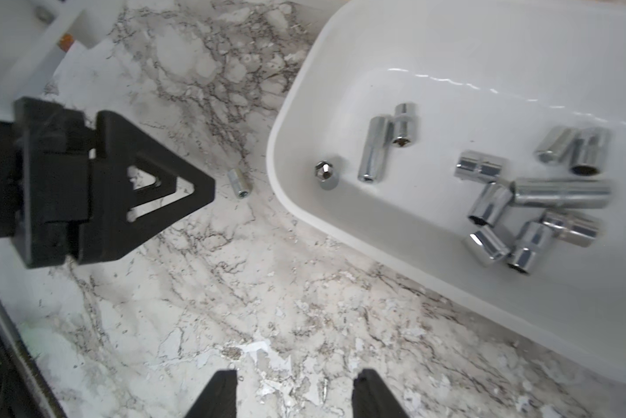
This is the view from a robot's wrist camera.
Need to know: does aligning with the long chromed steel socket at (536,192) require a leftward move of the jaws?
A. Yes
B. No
B
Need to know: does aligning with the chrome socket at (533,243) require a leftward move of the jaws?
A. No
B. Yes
A
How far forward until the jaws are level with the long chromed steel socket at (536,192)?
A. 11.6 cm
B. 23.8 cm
A
